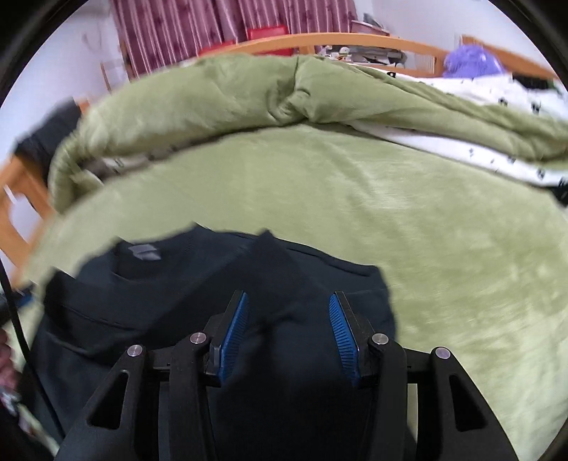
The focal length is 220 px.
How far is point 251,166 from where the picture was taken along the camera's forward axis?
0.360 meters

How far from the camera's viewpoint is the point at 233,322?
0.283ft

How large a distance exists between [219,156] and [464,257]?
0.444m

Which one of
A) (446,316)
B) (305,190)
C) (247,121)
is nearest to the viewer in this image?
(446,316)

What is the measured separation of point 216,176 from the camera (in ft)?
1.178

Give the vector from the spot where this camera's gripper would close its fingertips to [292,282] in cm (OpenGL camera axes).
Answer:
(0.3, 0.2, -6.0)

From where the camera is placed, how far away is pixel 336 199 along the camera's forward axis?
27.3 cm

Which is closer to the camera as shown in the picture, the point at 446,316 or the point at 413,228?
the point at 446,316

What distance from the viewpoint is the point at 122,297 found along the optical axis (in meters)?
0.212

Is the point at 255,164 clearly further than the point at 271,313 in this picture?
Yes

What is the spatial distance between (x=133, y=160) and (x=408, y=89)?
2.328ft

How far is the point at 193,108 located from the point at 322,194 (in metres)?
0.370

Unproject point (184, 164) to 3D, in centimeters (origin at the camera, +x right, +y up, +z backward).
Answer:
(-23.0, 17.2, -42.3)

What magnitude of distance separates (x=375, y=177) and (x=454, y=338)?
9.34 inches

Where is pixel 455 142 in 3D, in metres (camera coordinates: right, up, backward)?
(0.323, 0.193, -0.299)

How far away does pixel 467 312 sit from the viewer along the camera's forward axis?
0.147 metres

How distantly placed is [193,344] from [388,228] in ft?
0.733

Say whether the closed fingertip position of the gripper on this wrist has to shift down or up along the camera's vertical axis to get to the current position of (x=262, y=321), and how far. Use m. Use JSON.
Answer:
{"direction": "down", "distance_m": 0.029}

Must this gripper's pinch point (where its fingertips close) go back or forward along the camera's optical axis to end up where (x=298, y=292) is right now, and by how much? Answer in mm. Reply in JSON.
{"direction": "forward", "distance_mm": 51}

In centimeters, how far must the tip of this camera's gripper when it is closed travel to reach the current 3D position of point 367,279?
8.8

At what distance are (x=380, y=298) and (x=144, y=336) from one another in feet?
0.761

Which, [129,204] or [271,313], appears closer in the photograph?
[271,313]

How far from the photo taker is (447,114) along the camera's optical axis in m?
0.282

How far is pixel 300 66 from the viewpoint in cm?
40.3

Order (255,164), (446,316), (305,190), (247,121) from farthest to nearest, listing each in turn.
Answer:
(247,121), (255,164), (305,190), (446,316)

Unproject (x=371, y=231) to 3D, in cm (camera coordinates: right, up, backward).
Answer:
(9.2, 1.2, -23.1)

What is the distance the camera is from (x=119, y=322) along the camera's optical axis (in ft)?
0.618
